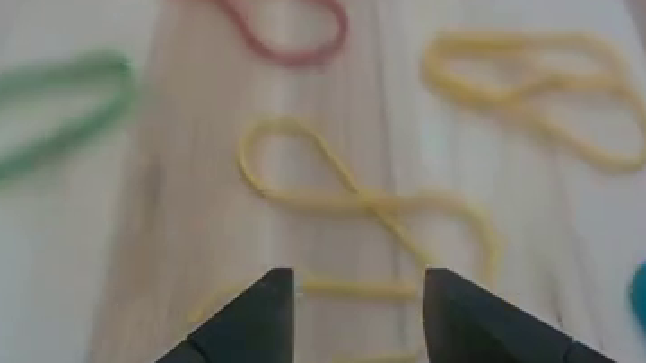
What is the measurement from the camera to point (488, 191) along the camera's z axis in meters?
0.18

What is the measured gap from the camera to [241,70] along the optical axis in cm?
19.1

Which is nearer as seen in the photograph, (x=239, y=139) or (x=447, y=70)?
(x=239, y=139)

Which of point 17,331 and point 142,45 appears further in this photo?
point 142,45

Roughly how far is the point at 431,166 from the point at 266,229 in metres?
0.06

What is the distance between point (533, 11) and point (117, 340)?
187mm

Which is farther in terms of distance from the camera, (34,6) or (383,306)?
(34,6)

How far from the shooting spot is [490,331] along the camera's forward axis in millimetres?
78

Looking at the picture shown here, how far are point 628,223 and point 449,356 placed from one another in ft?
0.37

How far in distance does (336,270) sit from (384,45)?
0.09 m

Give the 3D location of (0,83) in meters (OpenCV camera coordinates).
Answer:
(-0.100, -0.030, 0.177)

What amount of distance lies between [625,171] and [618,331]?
0.182 ft

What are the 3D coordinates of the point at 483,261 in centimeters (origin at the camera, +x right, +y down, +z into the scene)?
(4.5, 2.3, 16.5)

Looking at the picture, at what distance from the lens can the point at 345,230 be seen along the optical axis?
0.540ft

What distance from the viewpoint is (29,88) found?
0.18 metres

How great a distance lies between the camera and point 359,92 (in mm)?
192

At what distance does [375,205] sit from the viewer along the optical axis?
0.559 ft

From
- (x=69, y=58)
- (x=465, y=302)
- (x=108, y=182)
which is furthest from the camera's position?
(x=69, y=58)

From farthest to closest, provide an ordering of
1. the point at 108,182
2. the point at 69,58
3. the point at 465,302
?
the point at 69,58 → the point at 108,182 → the point at 465,302

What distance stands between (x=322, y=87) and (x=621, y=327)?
11.3 cm

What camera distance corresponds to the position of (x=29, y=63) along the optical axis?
0.599 ft

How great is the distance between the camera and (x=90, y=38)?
191 mm

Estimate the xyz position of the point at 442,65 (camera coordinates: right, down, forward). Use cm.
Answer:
(4.1, -4.0, 20.3)
